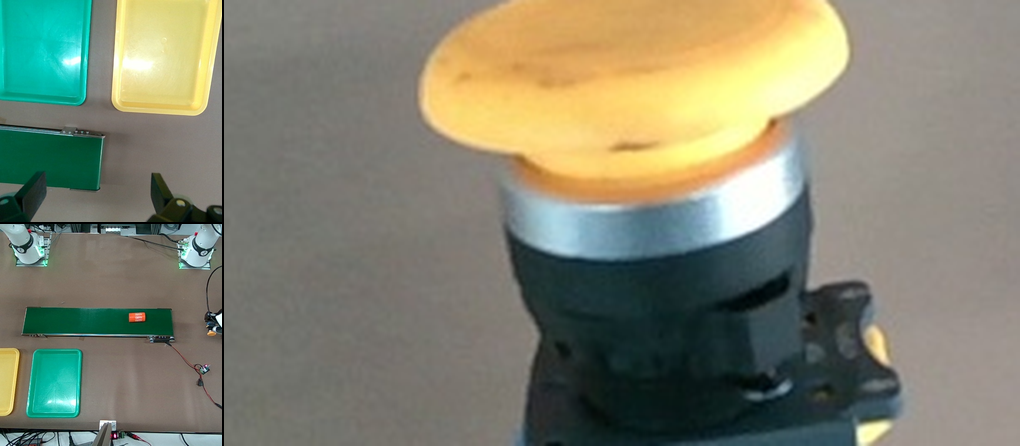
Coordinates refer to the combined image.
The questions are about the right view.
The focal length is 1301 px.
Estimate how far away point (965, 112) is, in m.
0.269
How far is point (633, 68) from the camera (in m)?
0.111
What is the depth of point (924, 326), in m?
0.283
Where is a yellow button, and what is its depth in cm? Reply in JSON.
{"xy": [630, 58], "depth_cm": 11.2}
